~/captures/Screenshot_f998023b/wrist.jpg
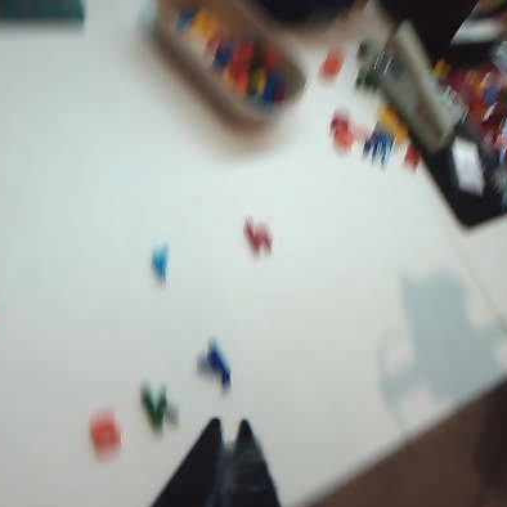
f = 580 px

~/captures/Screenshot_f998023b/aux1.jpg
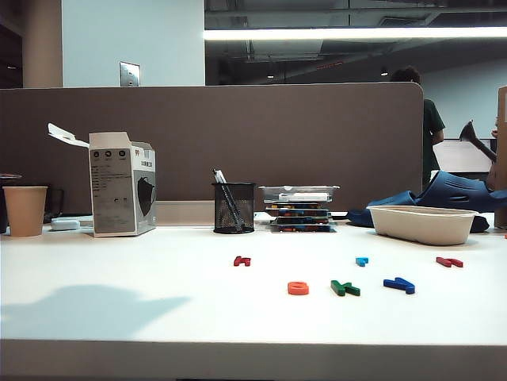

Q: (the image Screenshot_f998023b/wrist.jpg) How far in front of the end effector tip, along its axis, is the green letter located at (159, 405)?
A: 25.7 cm ahead.
